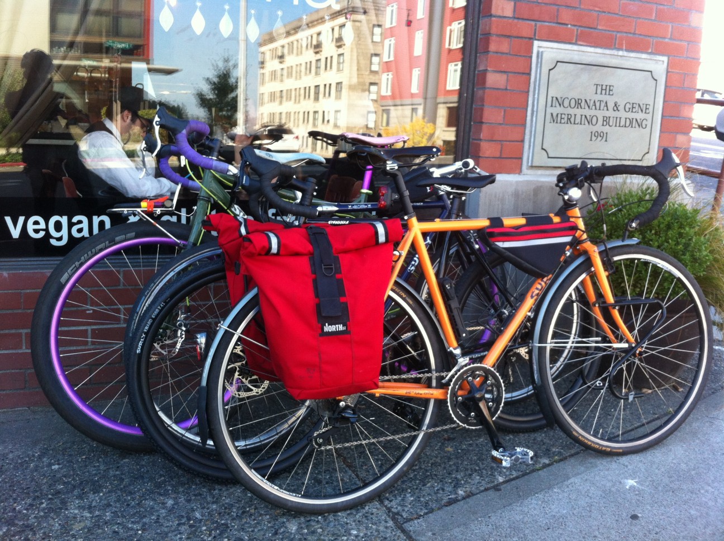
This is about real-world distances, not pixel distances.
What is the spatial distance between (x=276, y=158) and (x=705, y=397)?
2.68m

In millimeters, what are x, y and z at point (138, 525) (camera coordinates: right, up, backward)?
(-816, -928, -2512)

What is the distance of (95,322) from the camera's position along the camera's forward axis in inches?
135

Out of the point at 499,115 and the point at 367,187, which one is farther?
the point at 499,115

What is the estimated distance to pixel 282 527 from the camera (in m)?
2.54

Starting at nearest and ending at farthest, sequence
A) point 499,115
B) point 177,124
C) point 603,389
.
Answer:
point 177,124, point 603,389, point 499,115

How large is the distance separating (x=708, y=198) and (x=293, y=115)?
250cm

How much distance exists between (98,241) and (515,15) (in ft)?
8.33

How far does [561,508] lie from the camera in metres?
2.71

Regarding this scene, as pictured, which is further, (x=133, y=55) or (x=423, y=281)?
(x=133, y=55)

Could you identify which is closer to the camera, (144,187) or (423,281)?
(423,281)

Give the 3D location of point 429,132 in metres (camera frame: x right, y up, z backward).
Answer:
(0.40, 0.83, -4.12)

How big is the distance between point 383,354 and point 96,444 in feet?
4.52

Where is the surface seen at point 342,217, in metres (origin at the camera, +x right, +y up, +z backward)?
(-0.08, 0.22, -2.89)

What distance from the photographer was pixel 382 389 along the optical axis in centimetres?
262

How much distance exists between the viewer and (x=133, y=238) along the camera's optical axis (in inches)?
117

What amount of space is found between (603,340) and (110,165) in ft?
8.54

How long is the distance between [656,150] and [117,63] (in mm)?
3305

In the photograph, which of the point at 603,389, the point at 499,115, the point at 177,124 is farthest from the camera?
the point at 499,115

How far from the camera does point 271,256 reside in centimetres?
225

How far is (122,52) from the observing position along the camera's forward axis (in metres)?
3.60

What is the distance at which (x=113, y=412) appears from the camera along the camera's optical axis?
134 inches

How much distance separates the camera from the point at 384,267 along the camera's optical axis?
2428 mm
